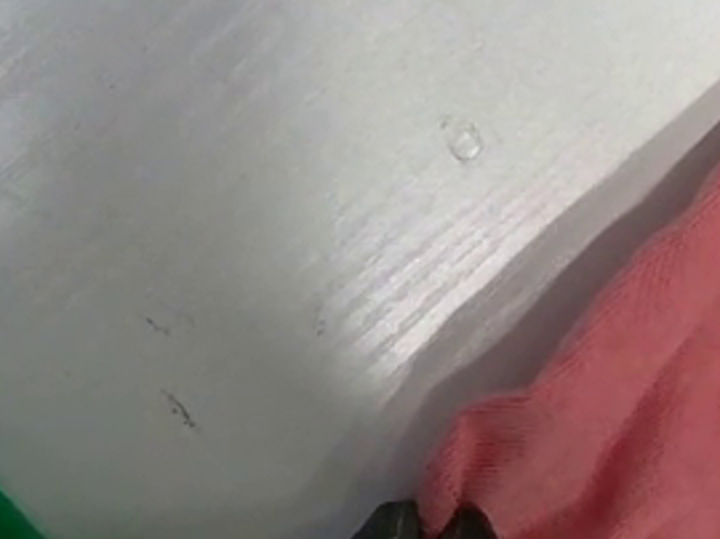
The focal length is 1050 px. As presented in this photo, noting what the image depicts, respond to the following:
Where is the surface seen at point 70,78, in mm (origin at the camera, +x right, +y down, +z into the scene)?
(-32, -21, 125)

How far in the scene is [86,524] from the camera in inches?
5.39

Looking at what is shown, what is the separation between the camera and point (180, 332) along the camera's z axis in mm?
134

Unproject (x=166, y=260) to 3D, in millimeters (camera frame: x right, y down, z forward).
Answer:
(-23, -1, 132)

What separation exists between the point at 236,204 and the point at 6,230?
27 mm

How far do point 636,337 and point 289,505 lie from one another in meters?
0.053

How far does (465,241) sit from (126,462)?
53mm

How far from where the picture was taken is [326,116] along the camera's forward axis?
0.432 ft

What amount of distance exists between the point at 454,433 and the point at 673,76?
5.6cm

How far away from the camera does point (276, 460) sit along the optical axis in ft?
0.460

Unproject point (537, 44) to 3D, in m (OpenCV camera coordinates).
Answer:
(0.023, -0.028, 0.135)

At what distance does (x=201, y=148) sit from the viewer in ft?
0.426

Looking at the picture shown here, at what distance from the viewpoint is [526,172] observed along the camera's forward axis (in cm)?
13.8

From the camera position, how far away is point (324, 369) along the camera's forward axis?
0.455 feet

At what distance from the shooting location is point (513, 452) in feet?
0.469

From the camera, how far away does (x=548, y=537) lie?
0.488ft

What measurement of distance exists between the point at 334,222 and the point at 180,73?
2.5 cm

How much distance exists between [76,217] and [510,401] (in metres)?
0.060
